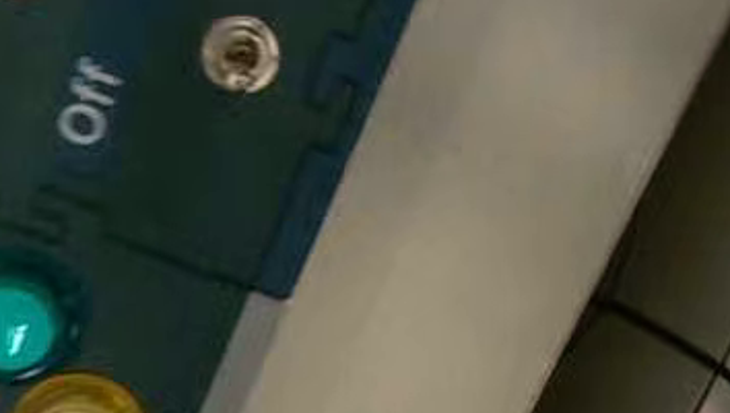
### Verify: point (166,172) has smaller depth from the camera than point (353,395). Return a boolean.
True

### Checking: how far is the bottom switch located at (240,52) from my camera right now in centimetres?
20.5 cm.

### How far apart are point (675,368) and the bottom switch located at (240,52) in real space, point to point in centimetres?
31.3 cm.

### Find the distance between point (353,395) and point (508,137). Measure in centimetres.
10.6 cm.

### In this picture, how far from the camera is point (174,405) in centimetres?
21.8 cm.

